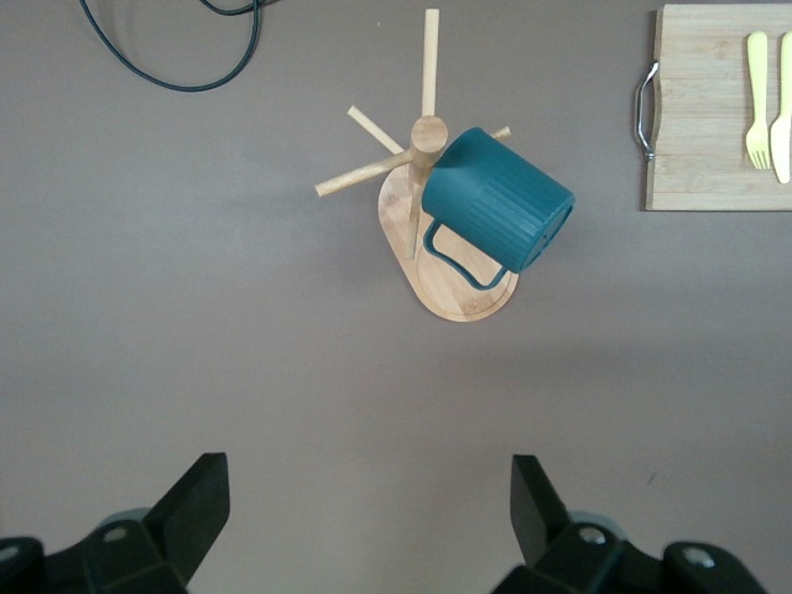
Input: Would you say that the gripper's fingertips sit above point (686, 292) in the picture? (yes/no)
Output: No.
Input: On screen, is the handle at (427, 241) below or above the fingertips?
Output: Above.
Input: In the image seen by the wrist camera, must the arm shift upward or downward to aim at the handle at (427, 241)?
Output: Up.
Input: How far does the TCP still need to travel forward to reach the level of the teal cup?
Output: 204 mm.
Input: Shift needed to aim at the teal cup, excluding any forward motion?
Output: 74 mm right / 127 mm up.
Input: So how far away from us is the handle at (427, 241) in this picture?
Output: 418 mm.
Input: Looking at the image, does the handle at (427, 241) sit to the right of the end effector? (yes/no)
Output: Yes.
